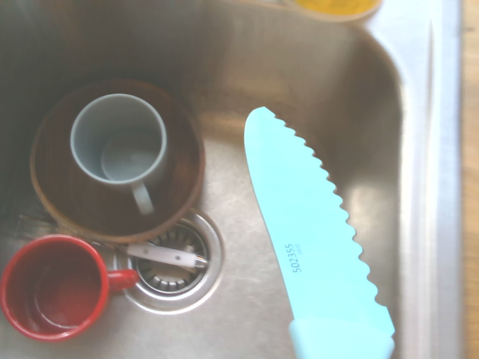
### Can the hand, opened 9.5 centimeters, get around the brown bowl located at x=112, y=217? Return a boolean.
false

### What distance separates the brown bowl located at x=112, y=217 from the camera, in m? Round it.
0.48 meters

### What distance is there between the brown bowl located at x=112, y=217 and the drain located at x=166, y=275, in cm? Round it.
9 centimeters

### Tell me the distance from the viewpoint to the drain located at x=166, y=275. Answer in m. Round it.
0.50 meters

